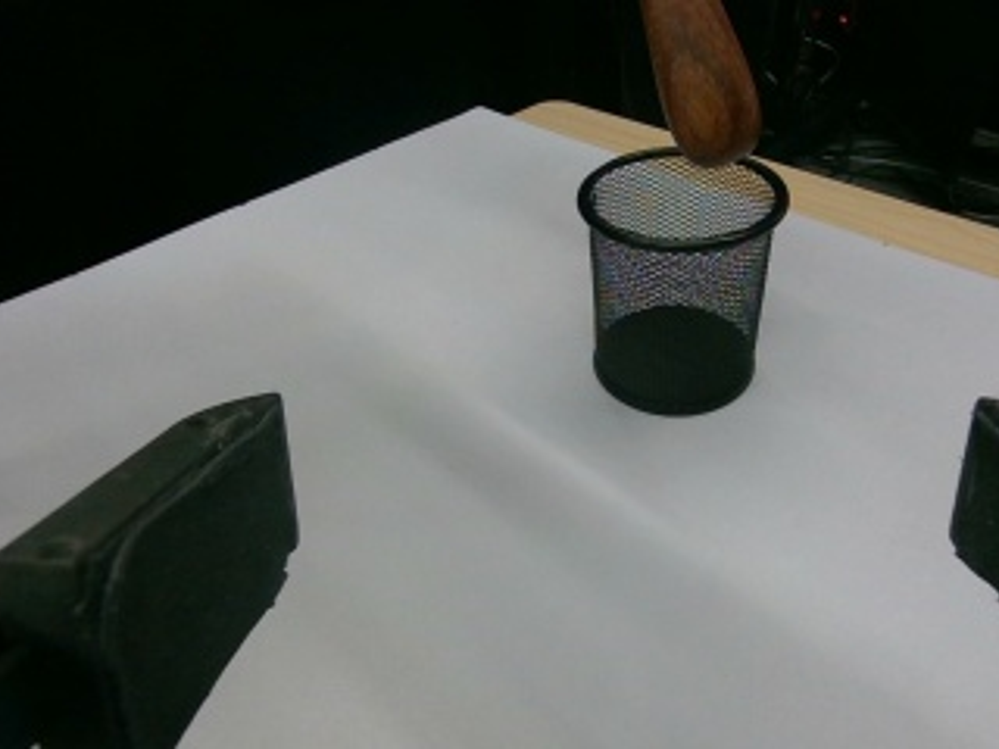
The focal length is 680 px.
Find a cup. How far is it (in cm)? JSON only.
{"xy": [685, 220], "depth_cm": 33.0}
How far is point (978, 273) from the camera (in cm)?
39.5
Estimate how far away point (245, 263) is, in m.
0.464
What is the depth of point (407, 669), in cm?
24.3
